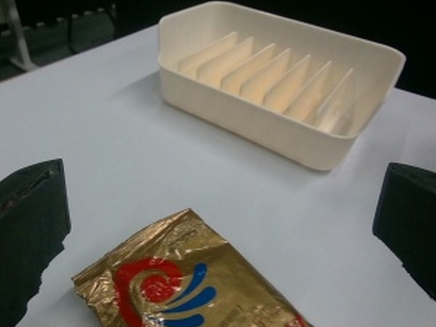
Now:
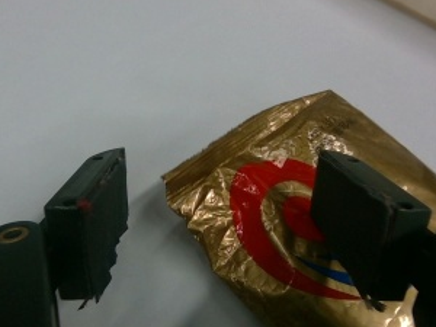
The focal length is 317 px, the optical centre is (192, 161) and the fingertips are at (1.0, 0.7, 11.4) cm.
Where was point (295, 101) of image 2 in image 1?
[166, 218]
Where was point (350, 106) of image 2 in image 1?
[199, 218]
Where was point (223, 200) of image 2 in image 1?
[110, 287]
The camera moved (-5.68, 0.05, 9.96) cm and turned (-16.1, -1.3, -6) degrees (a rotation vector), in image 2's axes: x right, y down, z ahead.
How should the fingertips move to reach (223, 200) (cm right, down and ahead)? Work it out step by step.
In image 1: (110, 287)
Lens distortion: small
Without the rotation = (110, 287) rotated by (16.1, 1.3, 6) degrees = (115, 184)
Shift in x = 115 - 223 = -108 px
Pixels from centre = 115 - 192 = -77 px
Depth = (focal length × move right - pixels from centre × move ahead) / shift = (317 × (-5.68) - (-77) × 9.96) / (-108) = (-1800.56 - (-766.92)) / (-108) = -1033.64 / (-108) = 9.6 cm
Right of the camera = (x - centre x) × depth / focal length = (223 - 192) × 9.6 / 317 = 0.9 cm
Down from the camera = (y - centre y) × depth / focal length = (200 - 161) × 9.6 / 317 = 1.2 cm
Offset = (right, down, depth) - fingertips = (0.9, 1.2, 9.6) - (1.0, 0.7, 11.4) = (-0.1, 0.5, -1.8) cm
Would closing now pinch that exact spot? yes
